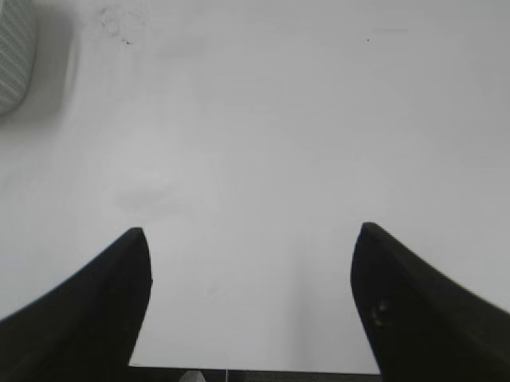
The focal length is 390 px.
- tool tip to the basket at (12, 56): 33 cm
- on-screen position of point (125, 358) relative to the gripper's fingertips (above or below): below
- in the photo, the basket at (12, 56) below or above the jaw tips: above
